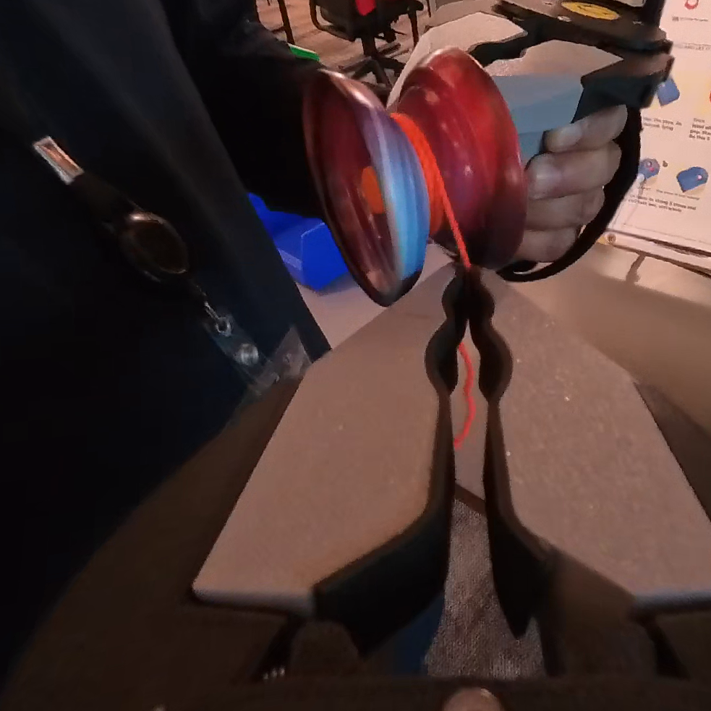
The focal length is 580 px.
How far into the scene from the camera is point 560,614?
6.8 cm

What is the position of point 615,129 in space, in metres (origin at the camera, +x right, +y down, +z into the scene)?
(0.110, -0.094, 0.218)

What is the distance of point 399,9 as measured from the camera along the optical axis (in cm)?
310.5

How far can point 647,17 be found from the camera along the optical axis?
0.745ft

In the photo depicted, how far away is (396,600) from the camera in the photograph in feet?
0.24

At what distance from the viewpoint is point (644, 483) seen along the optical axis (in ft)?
0.24

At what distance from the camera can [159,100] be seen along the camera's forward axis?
0.851ft

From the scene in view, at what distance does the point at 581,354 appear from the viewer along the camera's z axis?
0.315 ft

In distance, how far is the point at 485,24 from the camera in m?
0.21

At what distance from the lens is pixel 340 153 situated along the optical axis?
12.7 cm
